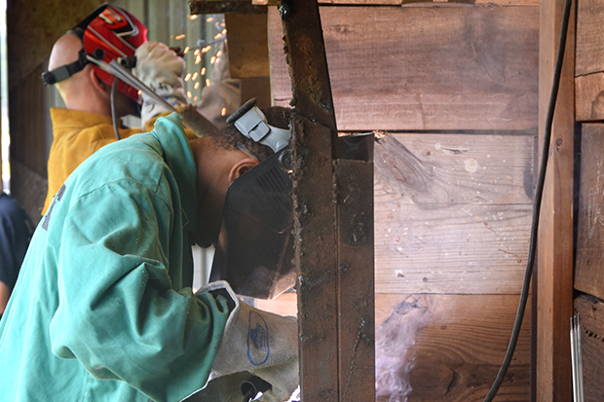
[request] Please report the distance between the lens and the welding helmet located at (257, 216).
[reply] I'd say 188.0 cm.
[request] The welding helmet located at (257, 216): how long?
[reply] Around 36.2 cm, longest side.
